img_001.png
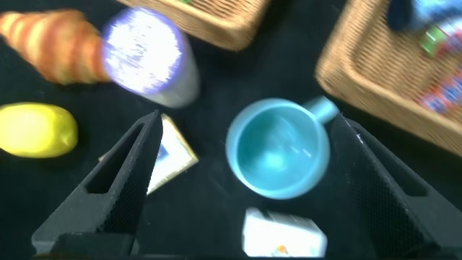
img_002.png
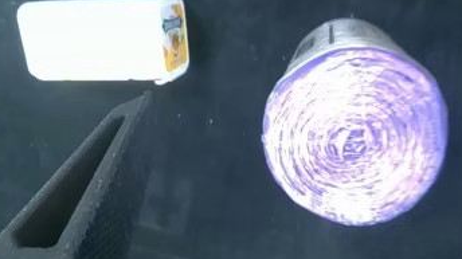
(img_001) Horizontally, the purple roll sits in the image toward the left.
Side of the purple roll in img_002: right.
